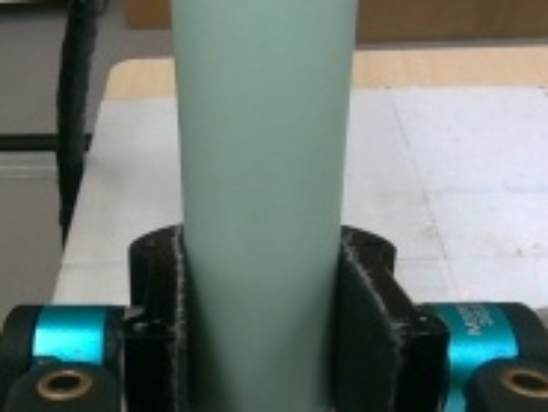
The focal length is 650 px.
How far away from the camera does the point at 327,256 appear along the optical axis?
3.62 inches

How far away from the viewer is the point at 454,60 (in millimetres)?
614

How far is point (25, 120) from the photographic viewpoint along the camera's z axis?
1.646m

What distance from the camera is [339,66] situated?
0.086 meters

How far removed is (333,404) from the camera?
9.9 cm

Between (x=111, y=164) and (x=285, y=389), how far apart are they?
422 millimetres

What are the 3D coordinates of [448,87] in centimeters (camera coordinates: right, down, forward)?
(14.5, -9.9, 57.7)

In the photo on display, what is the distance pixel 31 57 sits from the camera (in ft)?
6.241

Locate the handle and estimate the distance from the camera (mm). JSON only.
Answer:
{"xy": [259, 170], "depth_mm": 84}

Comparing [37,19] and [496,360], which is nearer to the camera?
[496,360]

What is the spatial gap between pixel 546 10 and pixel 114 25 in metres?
1.296

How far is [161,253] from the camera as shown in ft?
0.310

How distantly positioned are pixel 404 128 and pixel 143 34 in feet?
5.232

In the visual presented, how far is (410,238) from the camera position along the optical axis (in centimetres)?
43.6

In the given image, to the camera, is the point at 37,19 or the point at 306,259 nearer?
the point at 306,259

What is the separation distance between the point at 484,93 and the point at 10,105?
57.31 inches

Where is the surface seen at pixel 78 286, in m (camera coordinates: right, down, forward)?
(-0.124, 0.051, 0.394)

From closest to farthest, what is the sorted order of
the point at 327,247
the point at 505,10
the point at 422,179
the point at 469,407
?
the point at 469,407 < the point at 327,247 < the point at 422,179 < the point at 505,10
